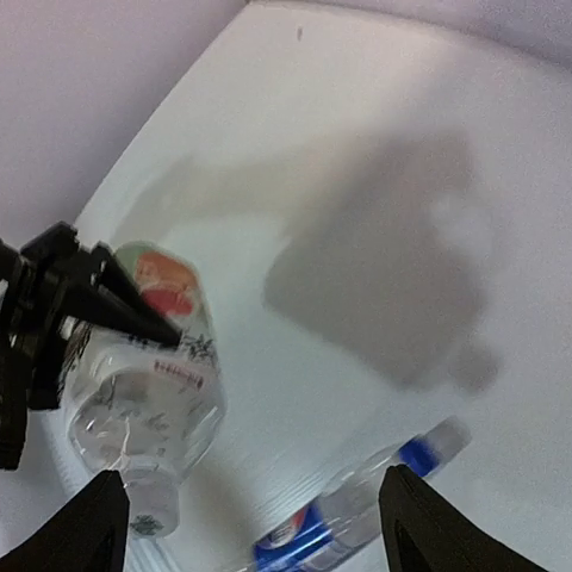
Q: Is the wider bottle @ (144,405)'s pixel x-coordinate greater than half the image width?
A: no
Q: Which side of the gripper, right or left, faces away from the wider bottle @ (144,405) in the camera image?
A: right
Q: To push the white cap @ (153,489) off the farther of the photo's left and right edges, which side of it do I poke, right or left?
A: left
